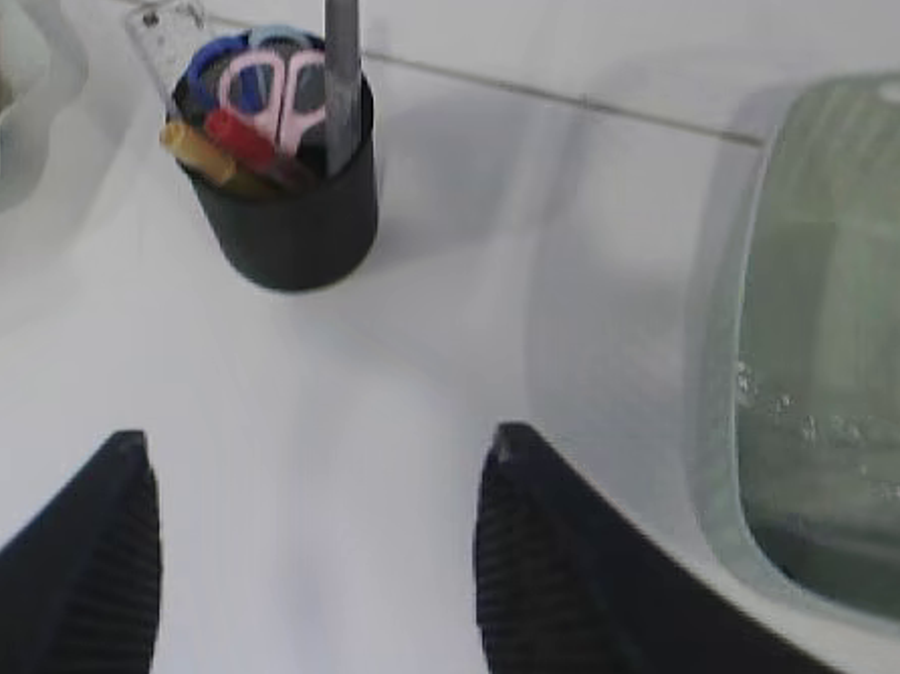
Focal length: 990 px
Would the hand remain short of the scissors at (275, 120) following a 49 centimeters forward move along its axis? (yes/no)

No.

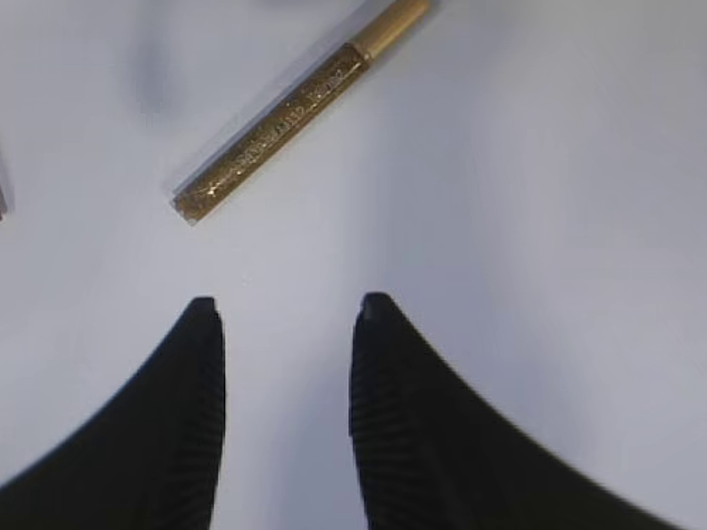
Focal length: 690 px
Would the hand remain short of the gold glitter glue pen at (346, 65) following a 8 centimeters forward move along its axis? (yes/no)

Yes.

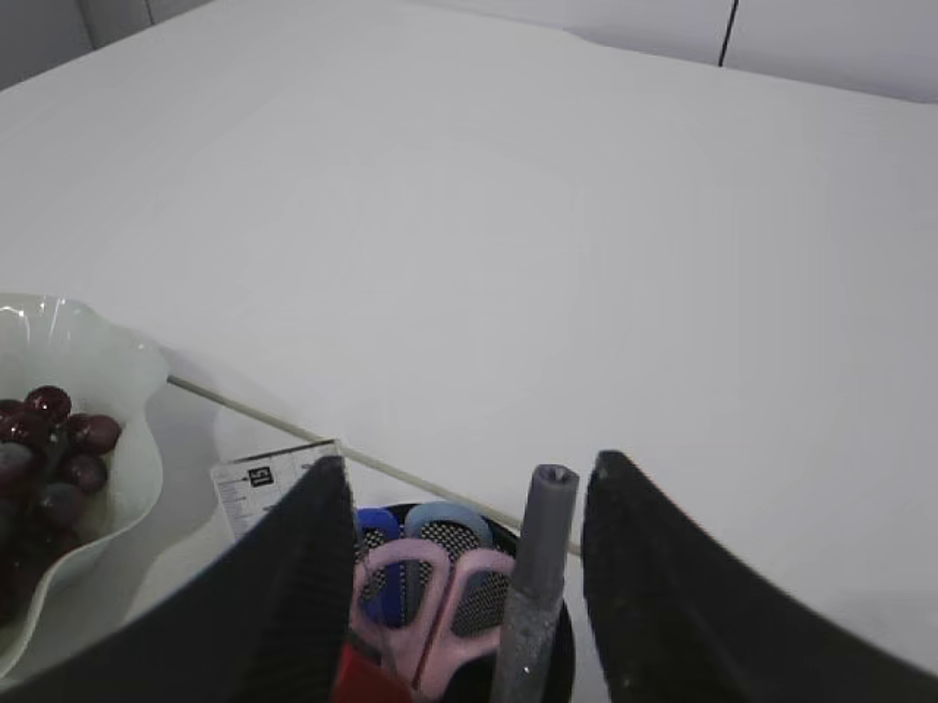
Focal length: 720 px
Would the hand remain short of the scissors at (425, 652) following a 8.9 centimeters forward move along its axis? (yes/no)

No.

